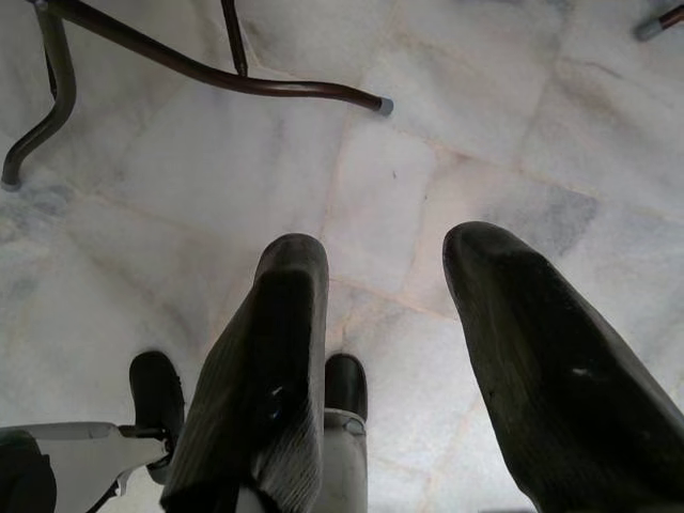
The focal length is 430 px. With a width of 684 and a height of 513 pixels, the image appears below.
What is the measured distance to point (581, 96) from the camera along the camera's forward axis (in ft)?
2.223

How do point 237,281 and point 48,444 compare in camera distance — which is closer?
point 48,444

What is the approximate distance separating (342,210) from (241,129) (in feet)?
0.696

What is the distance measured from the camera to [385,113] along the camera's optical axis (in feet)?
2.241

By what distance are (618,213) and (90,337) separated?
2.771 ft

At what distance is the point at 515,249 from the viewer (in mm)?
80

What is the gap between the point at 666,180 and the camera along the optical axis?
2.165 feet

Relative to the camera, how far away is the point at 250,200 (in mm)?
683

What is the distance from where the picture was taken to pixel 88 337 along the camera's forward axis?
0.674 m

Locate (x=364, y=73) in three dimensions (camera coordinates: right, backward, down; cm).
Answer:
(3.6, -69.6, -29.4)

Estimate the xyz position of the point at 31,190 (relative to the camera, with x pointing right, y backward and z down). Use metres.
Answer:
(-0.514, -0.705, -0.106)

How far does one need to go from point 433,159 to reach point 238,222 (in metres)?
0.323

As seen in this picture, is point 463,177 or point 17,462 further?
point 463,177

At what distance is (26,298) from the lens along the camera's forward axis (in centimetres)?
68.7

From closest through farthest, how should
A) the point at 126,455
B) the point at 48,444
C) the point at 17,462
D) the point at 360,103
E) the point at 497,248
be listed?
1. the point at 497,248
2. the point at 17,462
3. the point at 48,444
4. the point at 126,455
5. the point at 360,103

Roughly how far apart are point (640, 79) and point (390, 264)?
493 mm

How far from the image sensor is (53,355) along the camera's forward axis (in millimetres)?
675

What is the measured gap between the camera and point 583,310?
0.064 meters

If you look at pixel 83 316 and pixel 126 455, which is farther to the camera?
pixel 83 316

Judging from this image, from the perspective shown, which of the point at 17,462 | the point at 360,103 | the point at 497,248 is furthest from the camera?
the point at 360,103

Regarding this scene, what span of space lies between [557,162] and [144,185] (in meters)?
0.657

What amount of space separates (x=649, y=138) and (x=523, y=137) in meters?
0.193

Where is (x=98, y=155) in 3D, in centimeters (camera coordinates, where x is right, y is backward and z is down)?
(-40.2, -70.4, -16.4)
